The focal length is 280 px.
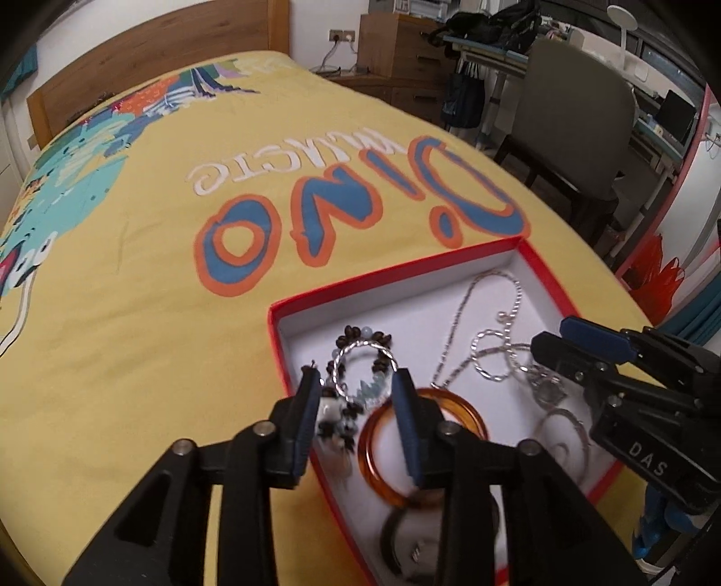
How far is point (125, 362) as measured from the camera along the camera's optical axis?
0.151 meters

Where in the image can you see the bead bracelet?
(356, 361)

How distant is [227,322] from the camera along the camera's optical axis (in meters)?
0.180

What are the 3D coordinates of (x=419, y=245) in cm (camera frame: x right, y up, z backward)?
(5.4, 5.0, -23.1)

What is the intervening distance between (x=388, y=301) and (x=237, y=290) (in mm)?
112

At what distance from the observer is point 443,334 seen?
187 mm

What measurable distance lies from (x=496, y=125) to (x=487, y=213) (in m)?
1.651

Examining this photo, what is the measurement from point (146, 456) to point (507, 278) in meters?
0.310

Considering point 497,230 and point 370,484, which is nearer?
point 370,484

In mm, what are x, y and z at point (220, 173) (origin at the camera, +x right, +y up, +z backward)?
(-170, 162, -287)

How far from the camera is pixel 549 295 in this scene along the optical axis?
18.5 centimetres

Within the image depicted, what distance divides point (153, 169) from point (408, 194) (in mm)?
390

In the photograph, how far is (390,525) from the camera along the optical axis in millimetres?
120

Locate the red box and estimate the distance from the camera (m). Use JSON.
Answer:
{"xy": [518, 246], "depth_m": 0.202}

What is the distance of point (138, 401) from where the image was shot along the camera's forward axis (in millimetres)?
138

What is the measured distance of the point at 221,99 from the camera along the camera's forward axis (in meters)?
0.544

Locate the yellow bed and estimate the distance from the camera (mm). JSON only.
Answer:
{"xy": [135, 316], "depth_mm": 172}

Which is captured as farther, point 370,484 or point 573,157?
point 573,157

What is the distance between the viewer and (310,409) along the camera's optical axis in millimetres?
97

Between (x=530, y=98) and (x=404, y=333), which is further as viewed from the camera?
(x=530, y=98)
